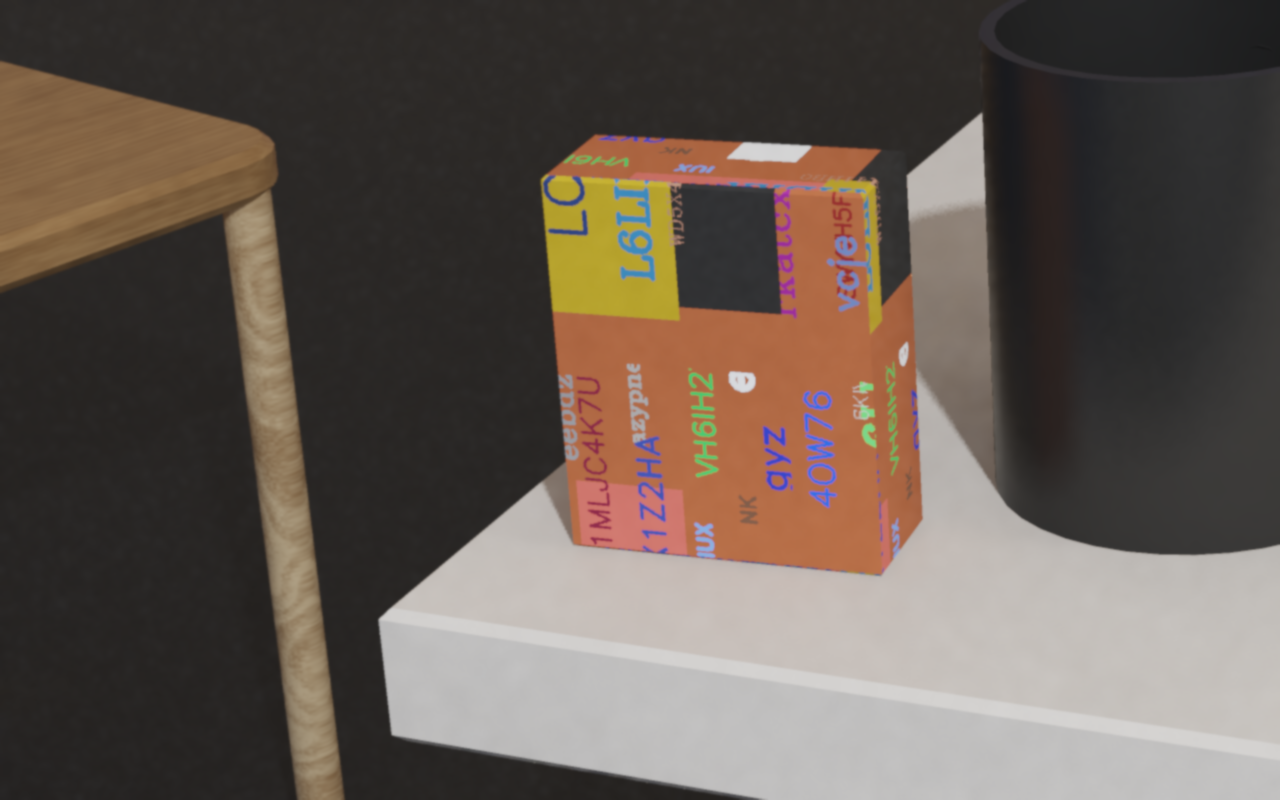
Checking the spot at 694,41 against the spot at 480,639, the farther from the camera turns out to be the spot at 694,41.
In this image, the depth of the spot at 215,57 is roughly 146.1 inches.
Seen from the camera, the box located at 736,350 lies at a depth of 26.1 inches.
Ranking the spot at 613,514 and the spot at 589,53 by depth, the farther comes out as the spot at 589,53.
